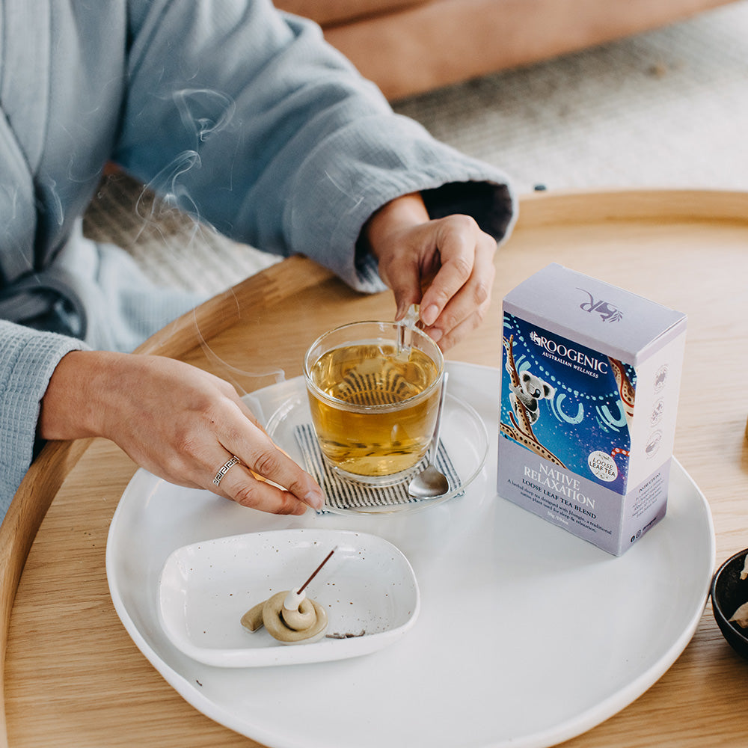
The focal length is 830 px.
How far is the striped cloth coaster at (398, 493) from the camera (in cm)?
69.9
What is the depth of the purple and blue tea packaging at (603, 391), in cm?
57.8
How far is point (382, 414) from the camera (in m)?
0.720
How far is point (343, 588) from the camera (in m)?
0.594
